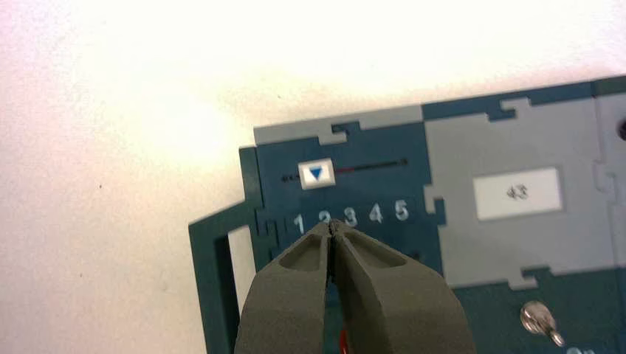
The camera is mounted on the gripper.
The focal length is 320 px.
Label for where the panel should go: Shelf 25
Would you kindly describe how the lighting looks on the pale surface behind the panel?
The pale surface is brightly lit and looks washed out in places.
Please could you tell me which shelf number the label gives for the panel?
Shelf 25
The grey display at column 516, row 194 — depth? I need it in centimeters. No need to be exact.
~18 centimetres
How far does the camera sit from the spot at column 76, row 144? I need it in centimeters. No need to be exact.
~27 centimetres
Can you estimate how far the spot at column 198, row 264 is from the top slider at column 317, row 173? I need it in centimeters. No need to be exact.
~9 centimetres
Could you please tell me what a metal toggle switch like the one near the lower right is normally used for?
It is normally used to turn something on or off.
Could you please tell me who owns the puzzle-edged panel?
I can't tell from the photo.
